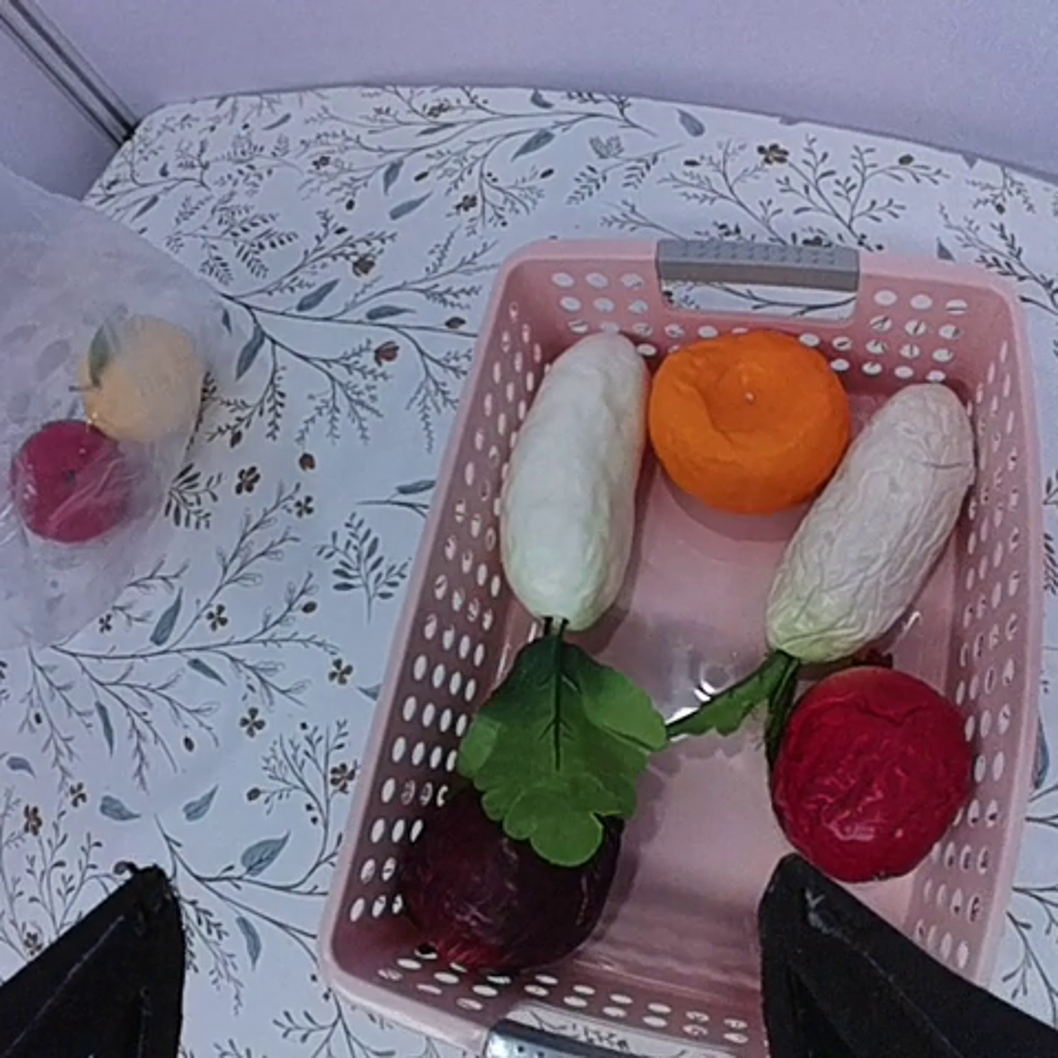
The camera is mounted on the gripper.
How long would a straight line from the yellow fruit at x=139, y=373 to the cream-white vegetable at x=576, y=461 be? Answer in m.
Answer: Roughly 0.26 metres.
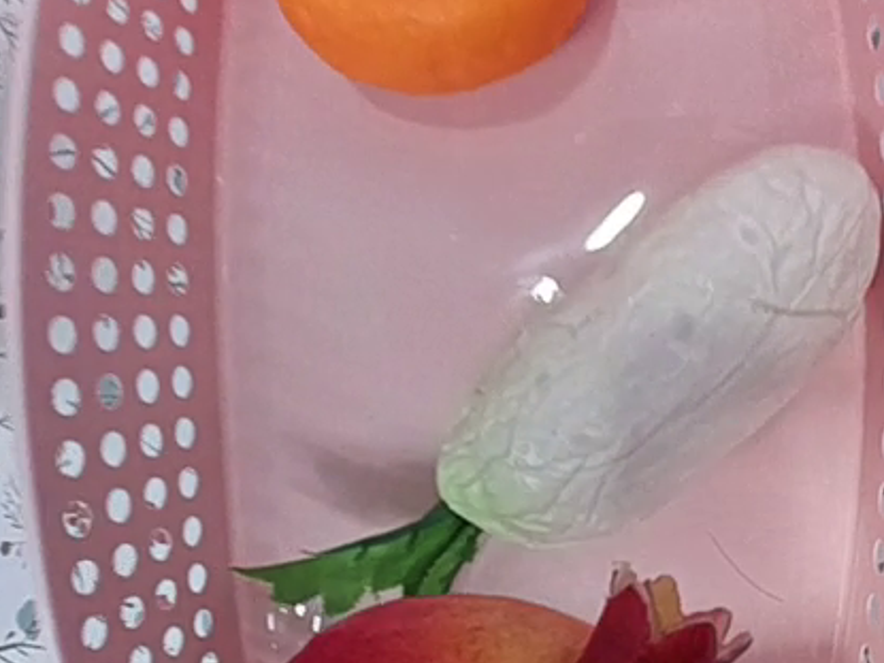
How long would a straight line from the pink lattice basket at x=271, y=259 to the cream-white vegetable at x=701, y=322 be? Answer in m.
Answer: Roughly 0.13 metres.
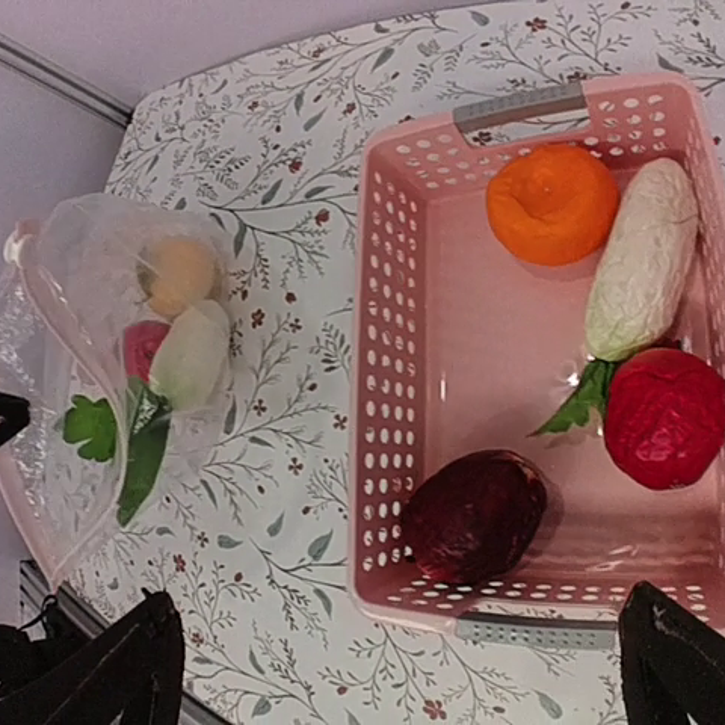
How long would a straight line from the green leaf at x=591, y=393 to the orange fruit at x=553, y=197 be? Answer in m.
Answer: Roughly 0.11 metres.
